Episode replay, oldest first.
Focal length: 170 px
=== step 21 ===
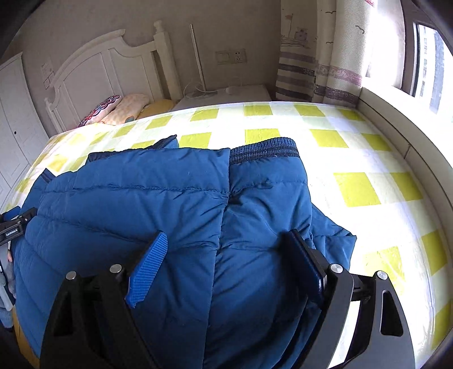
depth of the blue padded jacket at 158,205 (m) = 0.127
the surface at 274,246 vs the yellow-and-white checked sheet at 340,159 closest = surface at 274,246
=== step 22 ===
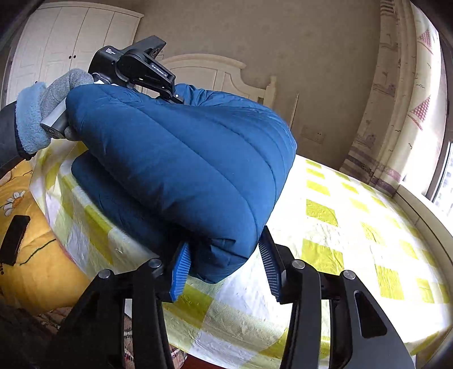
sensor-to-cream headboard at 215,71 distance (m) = 1.251
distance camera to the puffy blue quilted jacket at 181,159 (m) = 0.097
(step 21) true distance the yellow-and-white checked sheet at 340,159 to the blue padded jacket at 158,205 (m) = 0.238
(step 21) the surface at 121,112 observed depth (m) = 0.804
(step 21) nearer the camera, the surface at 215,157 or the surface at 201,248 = surface at 201,248
